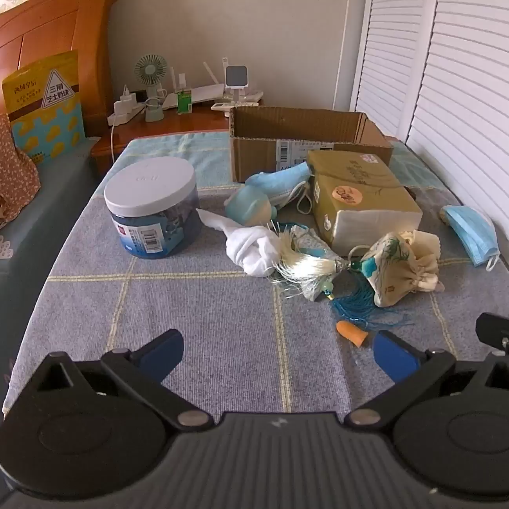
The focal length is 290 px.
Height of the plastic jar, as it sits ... 0.070 metres.
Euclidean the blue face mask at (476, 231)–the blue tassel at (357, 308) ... 0.184 metres.
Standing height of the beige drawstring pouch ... 0.059 metres.
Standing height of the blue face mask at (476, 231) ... 0.040 metres.
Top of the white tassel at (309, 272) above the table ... 0.038 metres.
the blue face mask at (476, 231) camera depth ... 0.285 metres.
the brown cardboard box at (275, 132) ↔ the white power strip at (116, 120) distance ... 0.597 metres.
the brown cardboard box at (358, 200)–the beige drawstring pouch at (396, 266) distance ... 0.072 metres.
